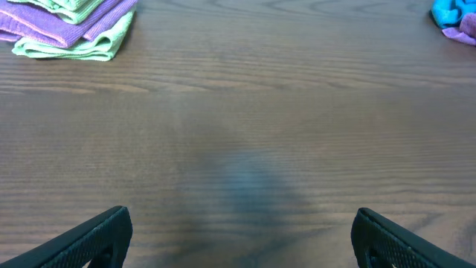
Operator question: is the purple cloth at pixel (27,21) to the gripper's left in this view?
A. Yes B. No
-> A.
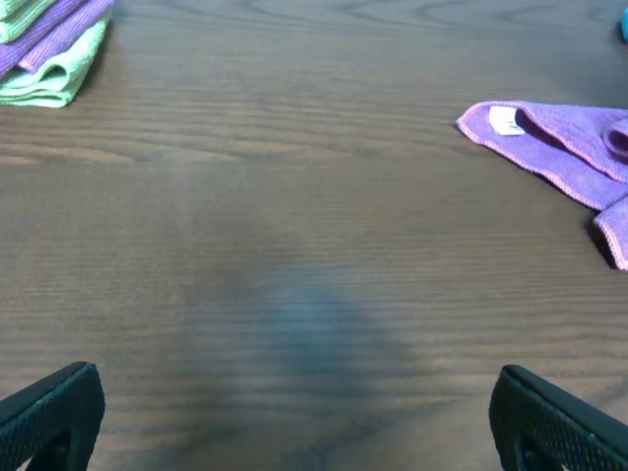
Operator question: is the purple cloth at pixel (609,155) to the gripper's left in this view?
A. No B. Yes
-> A.
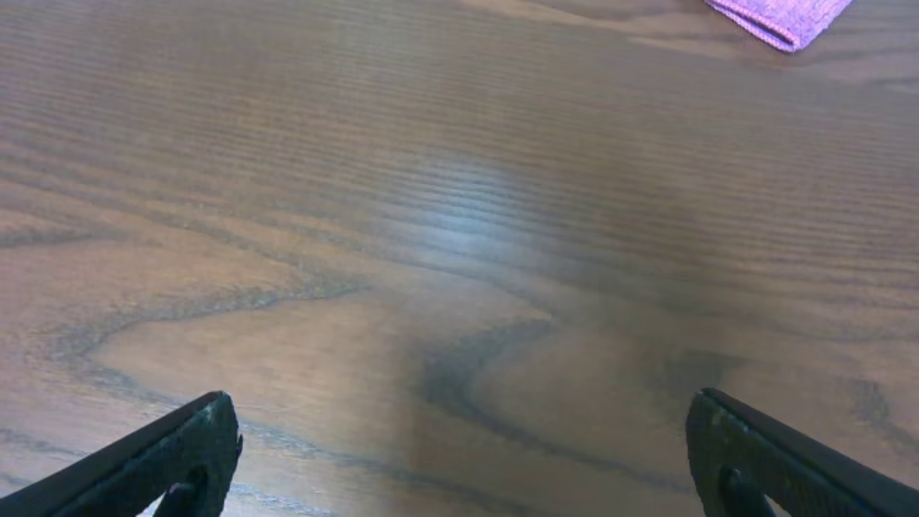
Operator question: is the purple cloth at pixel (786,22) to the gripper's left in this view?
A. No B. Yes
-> A.
